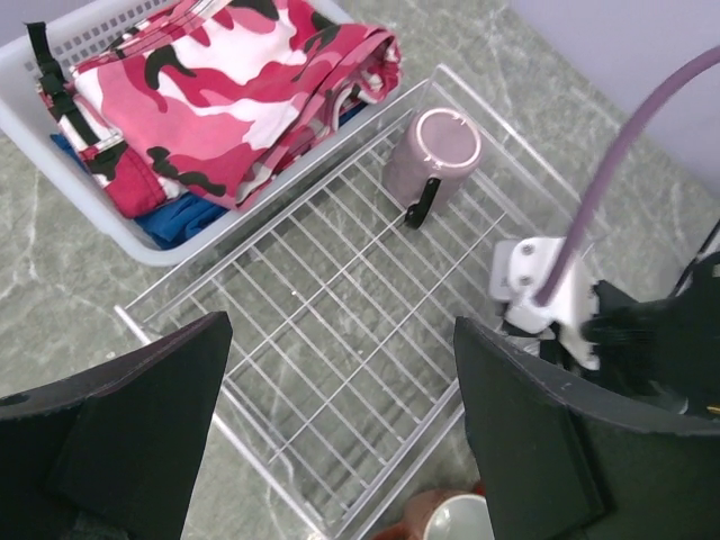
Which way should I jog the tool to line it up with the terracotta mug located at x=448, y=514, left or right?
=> Compared with the jaws, the terracotta mug located at x=448, y=514 is off to the right.
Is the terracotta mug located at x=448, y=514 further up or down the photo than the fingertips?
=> The terracotta mug located at x=448, y=514 is further down in the photo.
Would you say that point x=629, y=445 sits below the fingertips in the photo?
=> Yes.
